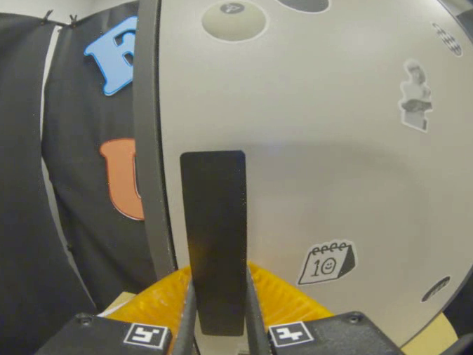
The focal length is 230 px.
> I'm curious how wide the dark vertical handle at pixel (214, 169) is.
0.030 metres
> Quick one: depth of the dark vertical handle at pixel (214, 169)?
0.107 metres
